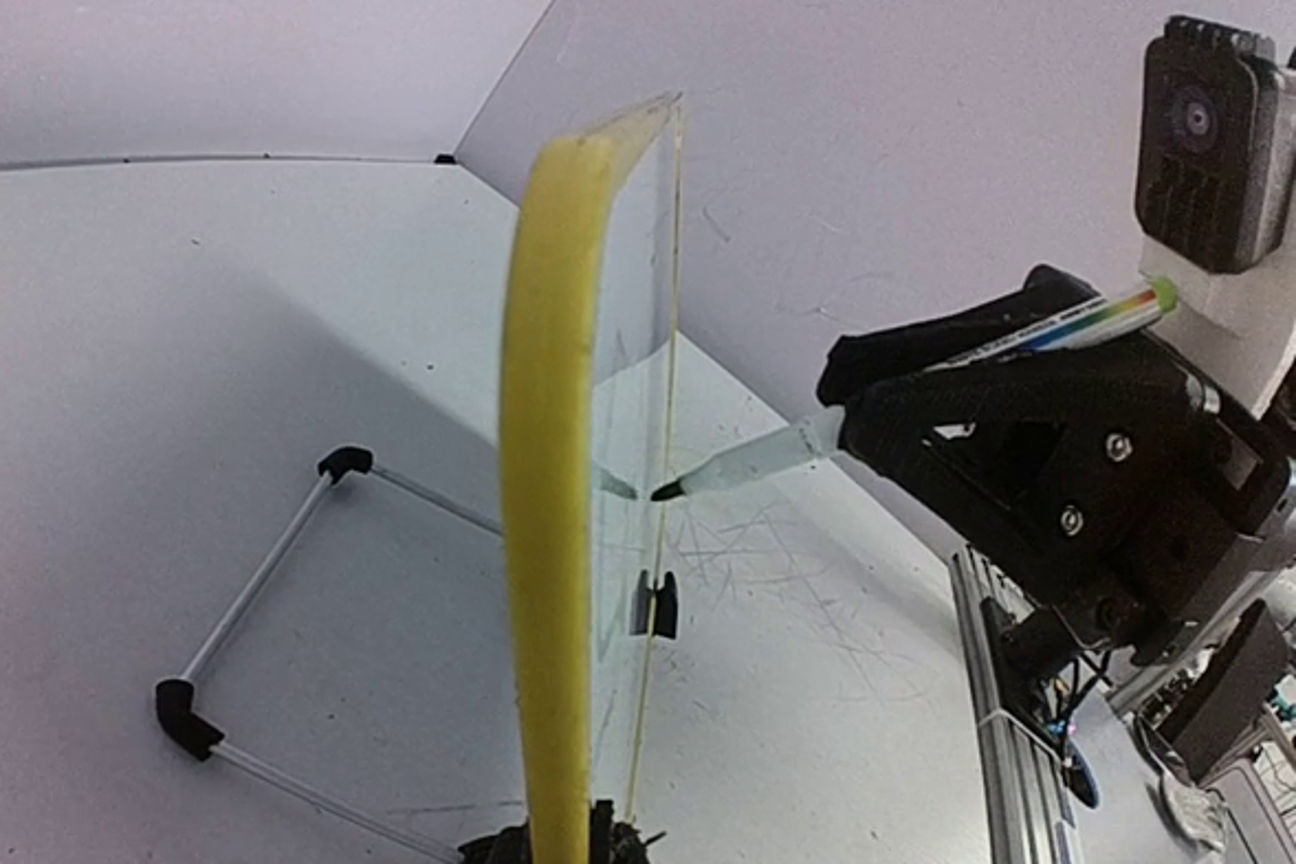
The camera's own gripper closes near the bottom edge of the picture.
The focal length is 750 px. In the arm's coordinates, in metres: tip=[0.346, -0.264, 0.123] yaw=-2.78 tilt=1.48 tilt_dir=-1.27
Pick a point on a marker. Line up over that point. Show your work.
Marker: at (1099, 319)
Spot straight below the gripper: below the picture
Error right in the picture ≈ 0.082 m
Error up in the picture ≈ 0.089 m
Picture right, in the arm's axes = (cos(yaw), sin(yaw)) = (cos(-2.78), sin(-2.78)) = (-0.935, -0.354)
Picture up, in the arm's axes = (-sin(yaw), cos(yaw)) = (0.354, -0.935)
Move = error right · picture right + error up · picture up = 0.082 · (-0.935, -0.354) + 0.089 · (0.354, -0.935) = (-0.045, -0.112) m
Goal = tip + move = (0.346, -0.264) + (-0.045, -0.112) = (0.301, -0.376) m
Length of the move = √((-0.045)² + (-0.112)²) = 0.121 m
Lined up to begin with (within 0.02 m)? 0.121 ≥ 0.02, so no
